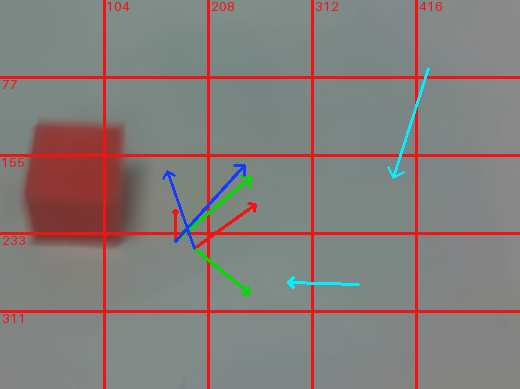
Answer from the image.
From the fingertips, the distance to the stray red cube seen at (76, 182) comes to 26.6 centimeters.
